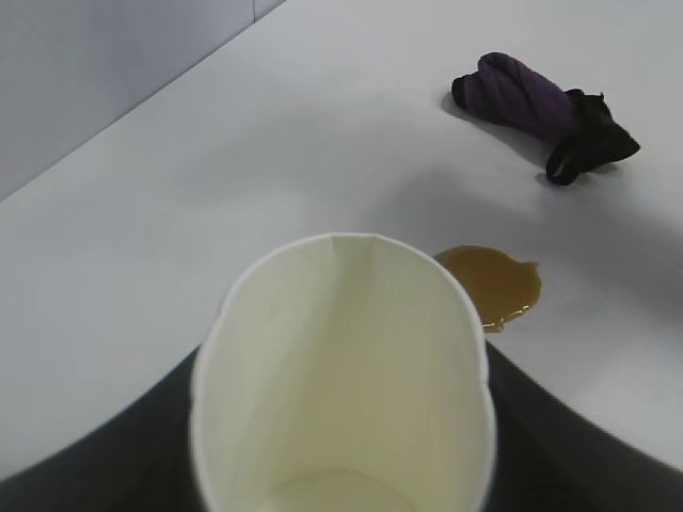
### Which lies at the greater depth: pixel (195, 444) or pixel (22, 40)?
pixel (22, 40)

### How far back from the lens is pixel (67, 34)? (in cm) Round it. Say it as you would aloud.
thirty centimetres

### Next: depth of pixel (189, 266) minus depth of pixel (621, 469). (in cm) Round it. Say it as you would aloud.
twenty-one centimetres

